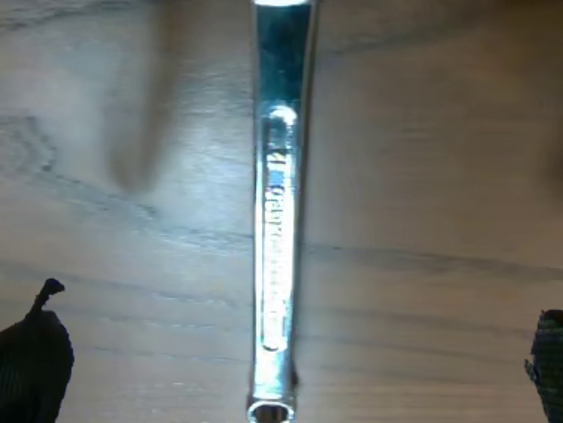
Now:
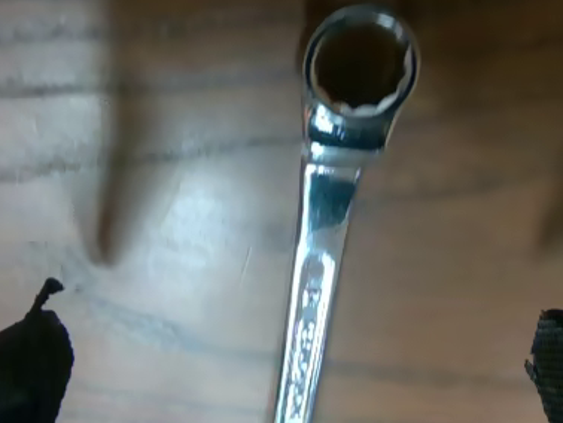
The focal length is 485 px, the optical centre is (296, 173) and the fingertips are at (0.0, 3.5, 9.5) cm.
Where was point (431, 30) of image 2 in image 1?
out of view
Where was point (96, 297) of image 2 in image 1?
[66, 176]
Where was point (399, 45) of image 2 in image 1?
out of view
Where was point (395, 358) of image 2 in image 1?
[380, 239]
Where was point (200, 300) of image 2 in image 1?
[170, 174]
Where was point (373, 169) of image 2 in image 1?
[332, 5]
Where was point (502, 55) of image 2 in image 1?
out of view
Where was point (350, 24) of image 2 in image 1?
out of view
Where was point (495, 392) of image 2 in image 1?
[491, 278]
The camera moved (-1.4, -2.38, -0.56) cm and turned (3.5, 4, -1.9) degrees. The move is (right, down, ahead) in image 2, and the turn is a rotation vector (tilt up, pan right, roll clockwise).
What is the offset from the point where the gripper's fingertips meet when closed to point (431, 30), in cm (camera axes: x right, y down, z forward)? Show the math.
Same point in image 1: out of view, so can't triangulate
Depth ~ 8.3 cm
Right of the camera = (x - centre x) * depth / focal length = (431 - 296) * 8.3 / 485 = 2.3 cm
Down from the camera = (y - centre y) * depth / focal length = (30 - 173) * 8.3 / 485 = -2.4 cm
From the fingertips = (right, down, depth) - fingertips = (2.3, -2.4, 8.3) - (0.0, 3.5, 9.5) = (2.3, -5.9, -1.2) cm
Is that point where the fingertips would close? no
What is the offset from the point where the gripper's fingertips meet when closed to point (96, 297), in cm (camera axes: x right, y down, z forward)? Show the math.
Same point in image 1: (66, 176)
Lens distortion: small
Corrected for the turn = (66, 176) rotated by (-3.5, -4, 1.9) degrees = (22, 198)
Disparity in y = 198 - 297 = -99 px
Pixels from centre = 198 - 173 = 25 px
Depth = (focal length * move down - pixels from centre * move ahead) / disparity = (485 * (-2.38) - 25 * (-0.56)) / (-99) = (-1154.3 - (-14)) / (-99) = -1140.3 / (-99) = 11.5 cm
Right of the camera = (x - centre x) * depth / focal length = (96 - 296) * 11.5 / 485 = -4.7 cm
Down from the camera = (y - centre y) * depth / focal length = (297 - 173) * 11.5 / 485 = 2.9 cm
From the fingertips = (right, down, depth) - fingertips = (-4.7, 2.9, 11.5) - (0.0, 3.5, 9.5) = (-4.7, -0.6, 2.0) cm
Is that point where the fingertips would close? no
